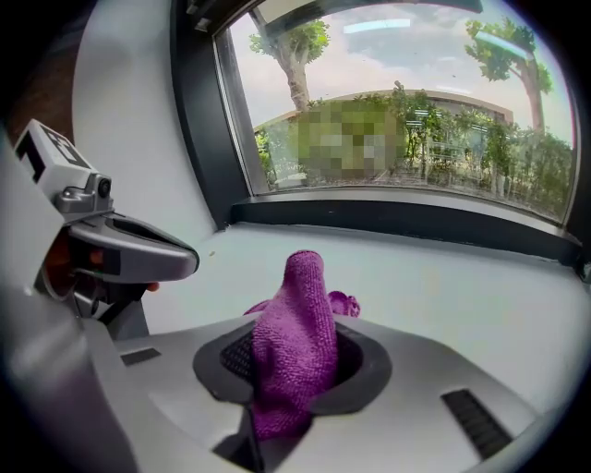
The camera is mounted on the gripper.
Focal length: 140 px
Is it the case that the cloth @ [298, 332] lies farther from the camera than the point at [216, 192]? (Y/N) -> N
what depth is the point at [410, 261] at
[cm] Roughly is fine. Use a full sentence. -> Seen from the camera, the point at [410, 261] lies at a depth of 14 centimetres.
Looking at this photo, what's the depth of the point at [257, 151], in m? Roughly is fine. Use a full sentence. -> From the lens, the point at [257, 151] is about 0.36 metres away.
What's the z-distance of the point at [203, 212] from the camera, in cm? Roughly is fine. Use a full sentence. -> The depth of the point at [203, 212] is 32 centimetres.
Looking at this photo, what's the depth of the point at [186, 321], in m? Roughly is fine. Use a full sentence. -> The point at [186, 321] is at a depth of 0.14 metres.
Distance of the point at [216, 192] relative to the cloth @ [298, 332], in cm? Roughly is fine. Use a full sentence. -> The cloth @ [298, 332] and the point at [216, 192] sit about 35 centimetres from each other.
